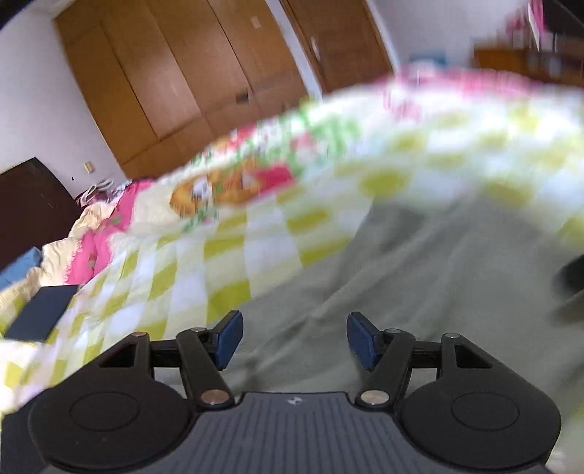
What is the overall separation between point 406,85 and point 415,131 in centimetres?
45.3

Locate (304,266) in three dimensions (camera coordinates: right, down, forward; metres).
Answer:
(0.009, 0.012, 0.234)

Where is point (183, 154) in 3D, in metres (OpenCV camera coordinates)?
(-0.870, -0.771, 1.929)

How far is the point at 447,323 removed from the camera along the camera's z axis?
13.6cm

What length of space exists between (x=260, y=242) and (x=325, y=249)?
82 millimetres

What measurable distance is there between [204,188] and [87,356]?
0.45 meters

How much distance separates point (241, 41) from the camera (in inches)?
61.22

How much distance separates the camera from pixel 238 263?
0.916ft

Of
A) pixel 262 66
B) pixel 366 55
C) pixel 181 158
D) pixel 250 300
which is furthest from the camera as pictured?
pixel 366 55

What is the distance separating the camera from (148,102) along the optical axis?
5.403 ft

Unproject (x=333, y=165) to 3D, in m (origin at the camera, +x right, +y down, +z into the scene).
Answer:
(0.067, -0.145, 0.438)

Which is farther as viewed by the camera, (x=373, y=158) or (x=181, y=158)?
(x=181, y=158)

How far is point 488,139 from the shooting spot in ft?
1.01

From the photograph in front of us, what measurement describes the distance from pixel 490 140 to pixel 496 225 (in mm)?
236

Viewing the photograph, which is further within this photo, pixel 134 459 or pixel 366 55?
pixel 366 55

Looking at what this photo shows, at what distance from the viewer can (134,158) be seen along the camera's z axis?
184.4 centimetres

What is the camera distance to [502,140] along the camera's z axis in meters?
0.29

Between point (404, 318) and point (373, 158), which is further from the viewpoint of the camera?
point (373, 158)

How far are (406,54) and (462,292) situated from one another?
297.4 centimetres

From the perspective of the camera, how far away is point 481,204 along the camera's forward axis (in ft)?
0.73

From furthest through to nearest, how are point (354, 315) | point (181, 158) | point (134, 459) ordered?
1. point (181, 158)
2. point (354, 315)
3. point (134, 459)

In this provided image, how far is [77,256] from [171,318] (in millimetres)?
610

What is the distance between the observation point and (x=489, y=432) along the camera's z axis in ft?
0.13
